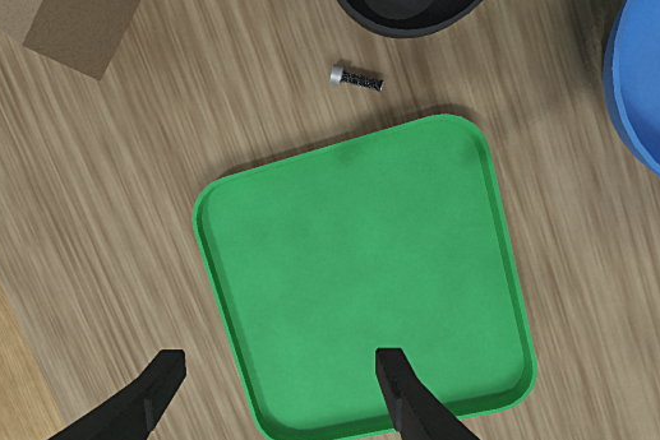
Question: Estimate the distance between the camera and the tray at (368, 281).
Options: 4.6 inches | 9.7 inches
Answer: 9.7 inches

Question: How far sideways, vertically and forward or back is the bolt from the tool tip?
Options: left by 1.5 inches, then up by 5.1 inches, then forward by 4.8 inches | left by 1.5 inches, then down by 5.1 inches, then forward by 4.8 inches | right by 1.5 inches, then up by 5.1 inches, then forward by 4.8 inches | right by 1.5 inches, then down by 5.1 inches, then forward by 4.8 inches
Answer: right by 1.5 inches, then up by 5.1 inches, then forward by 4.8 inches

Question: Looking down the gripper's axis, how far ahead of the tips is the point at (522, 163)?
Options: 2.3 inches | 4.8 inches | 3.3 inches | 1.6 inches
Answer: 4.8 inches

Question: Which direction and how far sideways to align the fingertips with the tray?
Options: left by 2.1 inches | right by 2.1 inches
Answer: right by 2.1 inches

